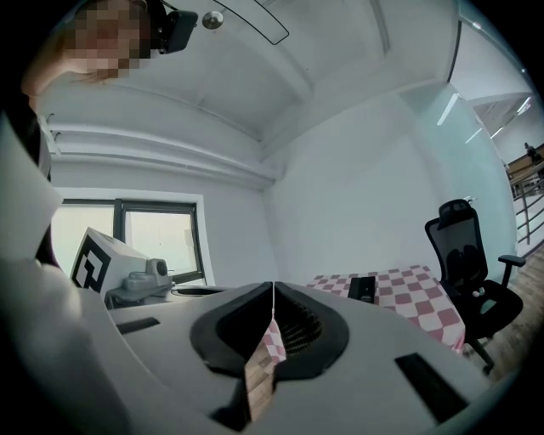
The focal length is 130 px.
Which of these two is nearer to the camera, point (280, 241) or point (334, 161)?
point (334, 161)

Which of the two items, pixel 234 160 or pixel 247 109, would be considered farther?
pixel 247 109

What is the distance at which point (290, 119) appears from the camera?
189.2 centimetres

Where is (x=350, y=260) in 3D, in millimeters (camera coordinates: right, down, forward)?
(876, 490, 1294)

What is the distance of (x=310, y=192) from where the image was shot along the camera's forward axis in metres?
1.621

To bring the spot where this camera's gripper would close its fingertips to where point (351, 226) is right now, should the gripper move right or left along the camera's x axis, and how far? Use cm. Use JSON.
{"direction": "right", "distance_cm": 87.8}

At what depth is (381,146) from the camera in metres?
1.059

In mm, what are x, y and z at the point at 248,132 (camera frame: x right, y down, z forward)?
(-476, -1637, 2178)

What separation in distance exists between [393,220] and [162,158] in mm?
2302

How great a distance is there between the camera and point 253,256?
1698 mm

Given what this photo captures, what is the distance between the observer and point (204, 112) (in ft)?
5.084

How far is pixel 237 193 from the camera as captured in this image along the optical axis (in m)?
1.786

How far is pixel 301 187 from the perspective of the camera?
5.604 ft

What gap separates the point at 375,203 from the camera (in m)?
1.148

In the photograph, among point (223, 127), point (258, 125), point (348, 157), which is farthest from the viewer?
point (258, 125)

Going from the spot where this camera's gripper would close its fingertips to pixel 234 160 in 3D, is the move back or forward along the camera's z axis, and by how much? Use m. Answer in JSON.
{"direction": "forward", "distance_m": 1.210}

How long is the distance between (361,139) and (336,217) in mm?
974

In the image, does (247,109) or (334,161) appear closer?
(334,161)

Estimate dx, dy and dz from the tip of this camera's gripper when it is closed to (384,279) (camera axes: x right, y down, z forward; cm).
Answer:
(65.8, 30.9, 46.4)

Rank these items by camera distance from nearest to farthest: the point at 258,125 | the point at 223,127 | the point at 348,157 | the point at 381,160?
the point at 381,160 < the point at 348,157 < the point at 223,127 < the point at 258,125

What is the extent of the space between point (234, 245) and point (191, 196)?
2.505 ft

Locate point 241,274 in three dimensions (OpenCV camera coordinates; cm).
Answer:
(-38.9, 70.7, 147.7)

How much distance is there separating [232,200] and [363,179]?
162.2 cm

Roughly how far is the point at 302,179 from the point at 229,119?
1727 millimetres

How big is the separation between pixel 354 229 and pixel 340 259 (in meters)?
0.386

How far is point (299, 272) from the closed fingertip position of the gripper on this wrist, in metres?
1.801

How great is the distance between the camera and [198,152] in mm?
1045
